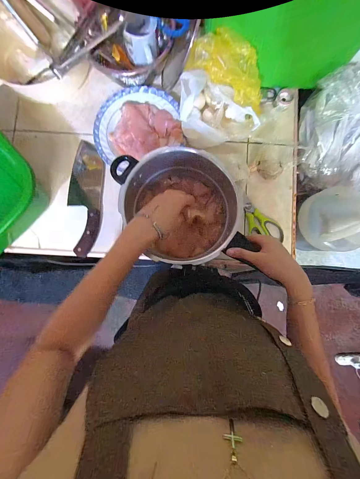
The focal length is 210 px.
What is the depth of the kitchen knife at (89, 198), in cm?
51.1
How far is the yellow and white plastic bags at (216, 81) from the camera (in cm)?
43.9
